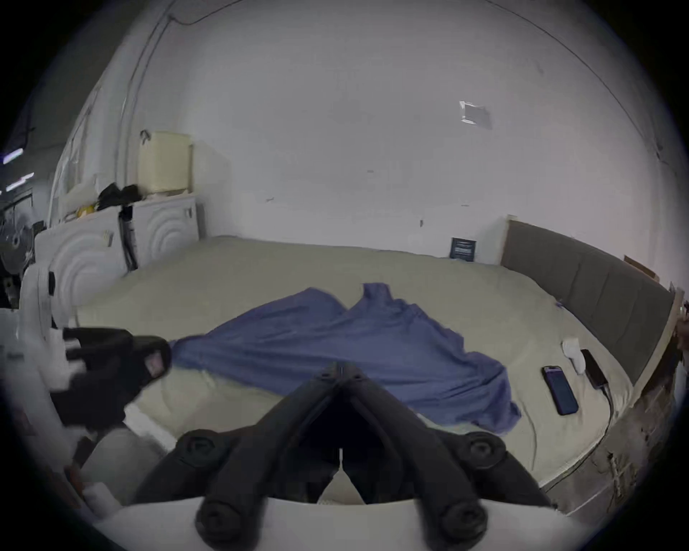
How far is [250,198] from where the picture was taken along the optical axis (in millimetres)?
1251

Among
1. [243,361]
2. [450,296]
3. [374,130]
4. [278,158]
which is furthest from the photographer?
[278,158]

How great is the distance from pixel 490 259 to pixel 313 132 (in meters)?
1.425

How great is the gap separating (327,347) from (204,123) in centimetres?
184.8

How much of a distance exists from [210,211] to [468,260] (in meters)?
1.921

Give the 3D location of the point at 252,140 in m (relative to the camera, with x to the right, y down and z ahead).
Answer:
(-0.629, -0.923, 1.097)

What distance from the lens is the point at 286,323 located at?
444mm

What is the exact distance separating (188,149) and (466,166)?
199.8cm

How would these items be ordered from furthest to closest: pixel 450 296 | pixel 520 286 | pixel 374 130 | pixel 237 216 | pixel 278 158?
pixel 237 216 → pixel 278 158 → pixel 374 130 → pixel 520 286 → pixel 450 296

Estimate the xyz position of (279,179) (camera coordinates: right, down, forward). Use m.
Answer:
(-0.419, -0.621, 1.184)

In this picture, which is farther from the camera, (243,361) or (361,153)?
(361,153)

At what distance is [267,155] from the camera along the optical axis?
112.9cm

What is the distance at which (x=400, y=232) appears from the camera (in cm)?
121.1

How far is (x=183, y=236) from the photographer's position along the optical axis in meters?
1.125

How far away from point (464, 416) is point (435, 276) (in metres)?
0.664

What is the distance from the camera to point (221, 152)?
1143 millimetres

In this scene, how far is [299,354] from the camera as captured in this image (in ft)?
1.190

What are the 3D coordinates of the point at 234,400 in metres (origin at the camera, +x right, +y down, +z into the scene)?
(-0.174, 0.195, 0.253)

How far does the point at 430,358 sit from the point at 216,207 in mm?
1640

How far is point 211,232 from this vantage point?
1384 mm

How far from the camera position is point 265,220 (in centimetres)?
129.4

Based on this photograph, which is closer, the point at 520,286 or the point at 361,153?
the point at 520,286

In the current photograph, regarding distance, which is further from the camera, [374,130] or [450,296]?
[374,130]
